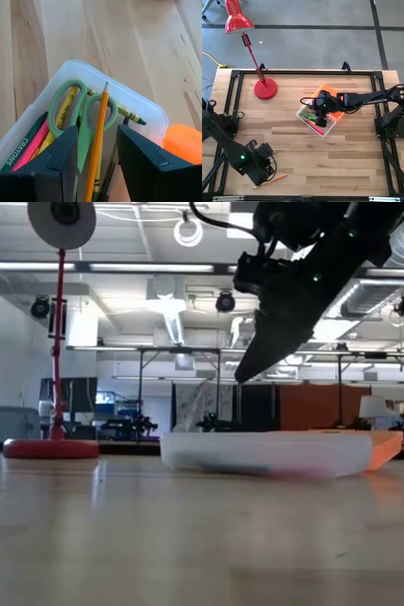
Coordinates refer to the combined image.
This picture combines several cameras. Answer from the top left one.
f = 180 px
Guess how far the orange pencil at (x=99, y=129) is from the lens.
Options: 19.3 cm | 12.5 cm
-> 19.3 cm
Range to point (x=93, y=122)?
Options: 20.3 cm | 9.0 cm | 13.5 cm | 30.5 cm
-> 20.3 cm
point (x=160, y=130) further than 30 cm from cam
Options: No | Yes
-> No
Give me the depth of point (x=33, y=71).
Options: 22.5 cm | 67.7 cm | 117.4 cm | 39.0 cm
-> 22.5 cm
